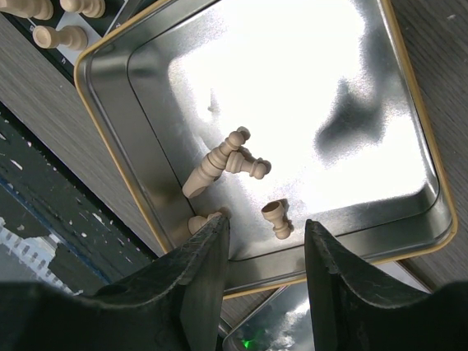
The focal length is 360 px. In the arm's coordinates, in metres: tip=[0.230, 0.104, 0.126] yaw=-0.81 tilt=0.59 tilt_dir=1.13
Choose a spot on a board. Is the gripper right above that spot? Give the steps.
Board: at (99, 25)
Spot straight below the gripper: (305, 159)
Offset right in the image ≈ -0.145 m
Offset up in the image ≈ 0.090 m
Image right, in the arm's axes = (cos(yaw), sin(yaw)) = (cos(-0.81), sin(-0.81)) = (0.689, -0.724)
Image up, in the arm's axes = (-sin(yaw), cos(yaw)) = (0.724, 0.689)
Move = offset right × image right + offset up × image up = -0.145 × (0.689, -0.724) + 0.090 × (0.724, 0.689) = (-0.035, 0.167) m
Target = tip + move = (0.230, 0.104) + (-0.035, 0.167) = (0.195, 0.271) m
Distance to move = √((-0.035)² + 0.167²) = 0.171 m
Lined up (within 0.02 m)? 0.171 ≥ 0.02, so no
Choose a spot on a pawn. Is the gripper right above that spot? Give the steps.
Pawn: at (86, 3)
Spot straight below the gripper: (305, 159)
Offset right in the image ≈ -0.140 m
Offset up in the image ≈ 0.101 m
Image right, in the arm's axes = (cos(yaw), sin(yaw)) = (cos(-0.81), sin(-0.81)) = (0.689, -0.724)
Image up, in the arm's axes = (-sin(yaw), cos(yaw)) = (0.724, 0.689)
Move = offset right × image right + offset up × image up = -0.140 × (0.689, -0.724) + 0.101 × (0.724, 0.689) = (-0.023, 0.171) m
Target = tip + move = (0.230, 0.104) + (-0.023, 0.171) = (0.207, 0.275) m
Distance to move = √((-0.023)² + 0.171²) = 0.173 m
Lined up (within 0.02 m)? 0.173 ≥ 0.02, so no
